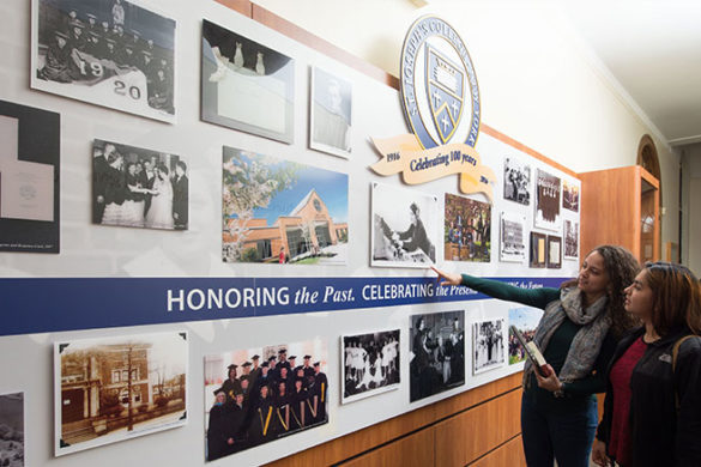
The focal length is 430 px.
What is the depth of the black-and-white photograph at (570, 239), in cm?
355.1
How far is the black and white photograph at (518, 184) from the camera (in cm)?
277.9
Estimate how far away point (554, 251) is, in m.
3.270
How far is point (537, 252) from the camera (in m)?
3.045
